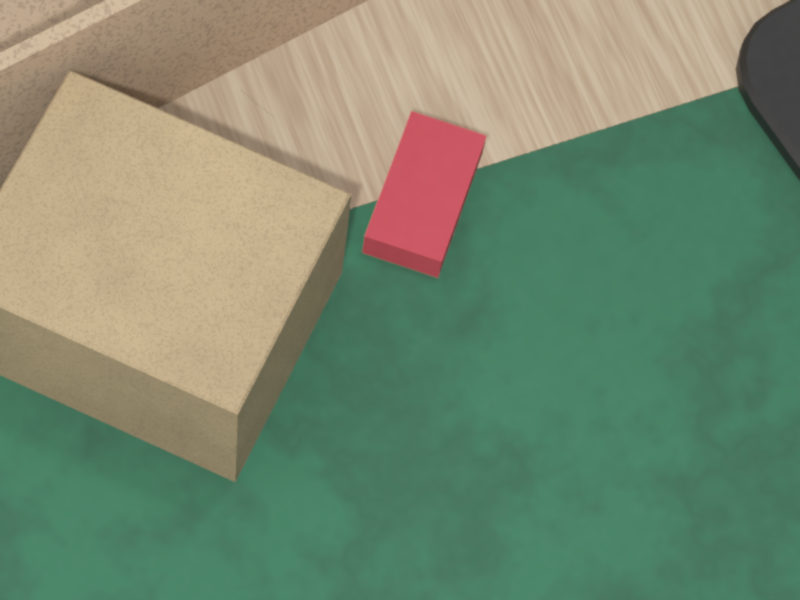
What distance is the box at x=161, y=272 from the camera at?
Answer:
74.9 centimeters
Please compute the straight-line distance between the box at x=161, y=272 and the spot at x=154, y=346.
Answer:
2.3 centimeters
What depth does the camera see the block at x=424, y=194 at?
Answer:
81.7 centimeters
